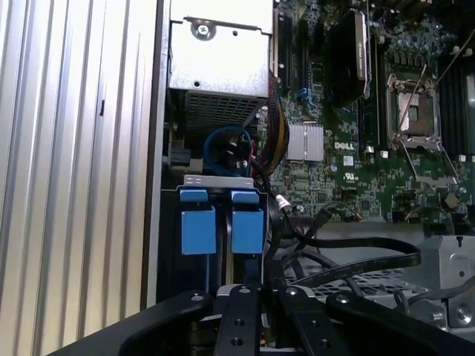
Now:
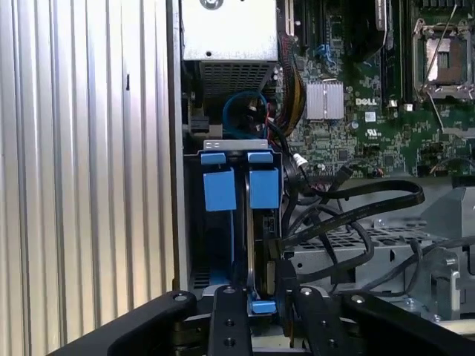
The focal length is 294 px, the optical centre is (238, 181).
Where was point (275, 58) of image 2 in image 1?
[266, 95]
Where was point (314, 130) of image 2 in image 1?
[293, 170]
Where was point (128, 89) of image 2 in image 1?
[101, 114]
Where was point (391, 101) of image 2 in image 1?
[368, 147]
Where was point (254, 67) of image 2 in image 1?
[242, 102]
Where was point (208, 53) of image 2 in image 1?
[197, 83]
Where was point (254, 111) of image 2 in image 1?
[236, 147]
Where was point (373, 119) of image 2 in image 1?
[351, 163]
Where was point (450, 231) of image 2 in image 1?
[427, 280]
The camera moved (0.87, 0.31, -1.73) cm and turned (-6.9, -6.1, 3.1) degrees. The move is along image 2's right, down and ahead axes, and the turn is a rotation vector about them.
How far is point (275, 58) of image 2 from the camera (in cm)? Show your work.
Match in image 1: (266, 95)
Lens distortion: small
With the camera's turn undone = (266, 95) rotated by (6.9, 6.1, -3.1) degrees = (294, 51)
Parallax in x = 294 - 275 = 19 px
Pixels from centre = 294 - 238 = 56 px
Depth = (focal length · move right - pixels from centre · move ahead) / parallax = (294 · 0.87 - 56 · (-1.73)) / 19 = (255.78 - (-96.88)) / 19 = 352.66 / 19 = 18.6 cm
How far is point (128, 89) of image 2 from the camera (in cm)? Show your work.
Match in image 1: (101, 114)
Lens distortion: small
With the camera's turn undone = (101, 114) rotated by (6.9, 6.1, -3.1) degrees = (129, 86)
Parallax in y = 86 - 89 = -3 px, too small to triangulate
Depth ≈ 34.4 cm
